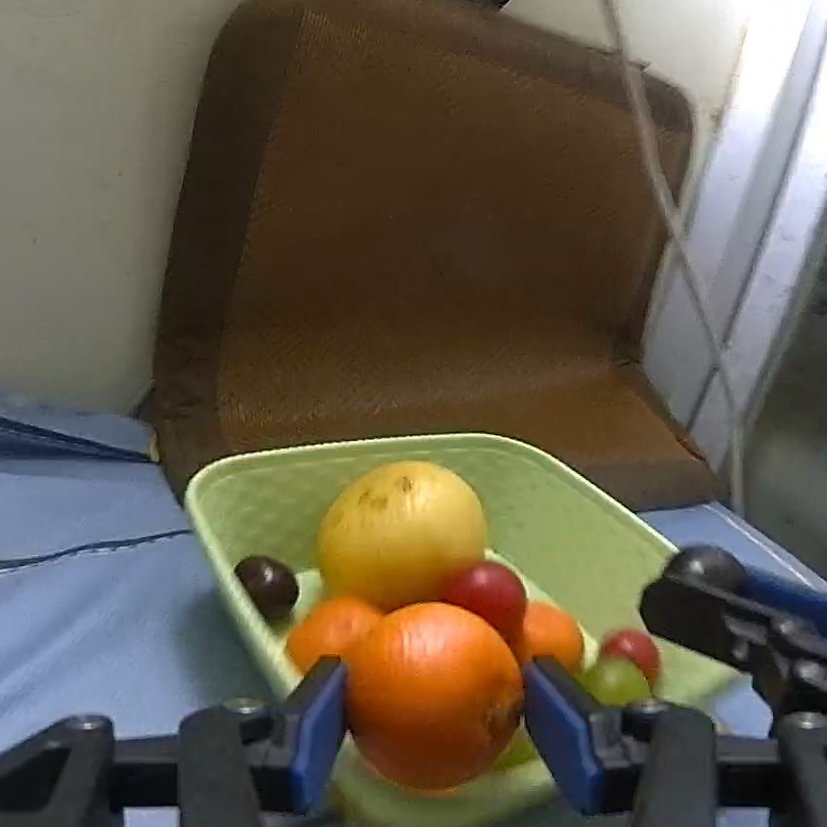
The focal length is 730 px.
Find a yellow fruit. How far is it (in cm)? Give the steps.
Pixel: (405, 526)
Endpoints: (318, 557), (482, 511)
Size in the image = √((482 − 318)² + (557 − 511)²) = 170 px
Actual size ≈ 6.3 cm
Distance = focal length × actual size / size in the image = 730 × 6.3 / 170 = 27.1 cm
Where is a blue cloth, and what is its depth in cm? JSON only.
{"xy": [51, 580], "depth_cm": 26.6}
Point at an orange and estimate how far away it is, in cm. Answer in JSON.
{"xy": [431, 680], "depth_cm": 13.1}
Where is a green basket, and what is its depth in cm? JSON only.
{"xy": [573, 544], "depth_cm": 32.7}
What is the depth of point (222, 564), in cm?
21.9
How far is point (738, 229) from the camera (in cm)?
53.1
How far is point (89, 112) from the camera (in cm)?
29.1
